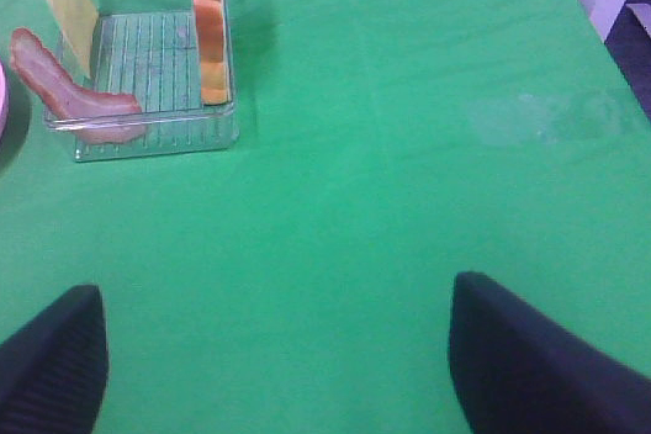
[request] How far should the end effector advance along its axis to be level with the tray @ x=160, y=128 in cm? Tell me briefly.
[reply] 32.8 cm from the fingertips.
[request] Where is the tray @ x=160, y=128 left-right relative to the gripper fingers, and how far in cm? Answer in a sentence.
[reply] It's 7.3 cm left.
